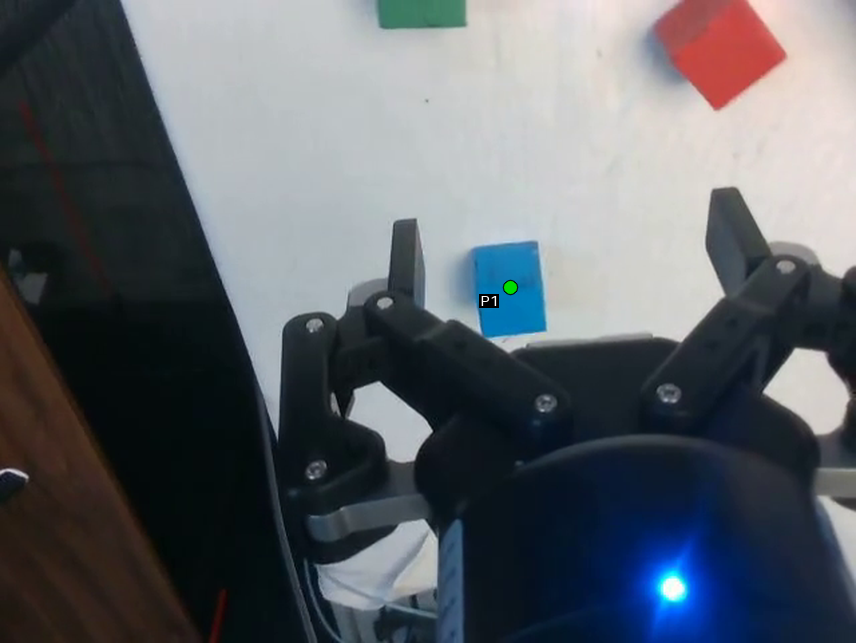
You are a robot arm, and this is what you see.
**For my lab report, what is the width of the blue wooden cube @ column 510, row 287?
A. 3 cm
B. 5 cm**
B

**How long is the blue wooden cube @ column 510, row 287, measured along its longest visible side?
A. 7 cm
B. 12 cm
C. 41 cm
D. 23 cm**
A

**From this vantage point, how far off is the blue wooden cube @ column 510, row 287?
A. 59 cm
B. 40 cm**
A

